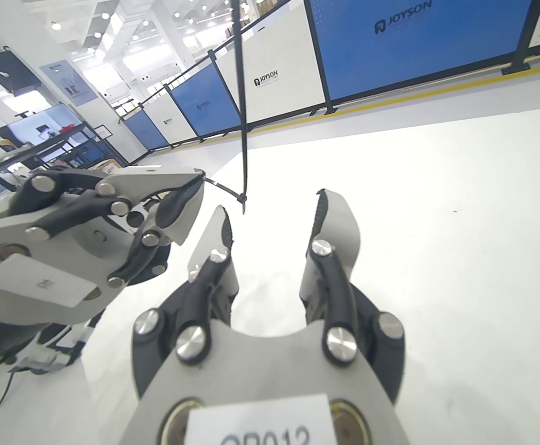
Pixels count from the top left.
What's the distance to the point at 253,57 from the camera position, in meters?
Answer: 2.146 m
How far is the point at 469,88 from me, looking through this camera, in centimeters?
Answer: 137.5 cm
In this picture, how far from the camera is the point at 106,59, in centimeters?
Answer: 407.8 cm
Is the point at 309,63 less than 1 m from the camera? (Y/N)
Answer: N
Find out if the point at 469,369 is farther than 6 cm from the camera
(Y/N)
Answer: Y
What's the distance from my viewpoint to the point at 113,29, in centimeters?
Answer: 391.5 cm
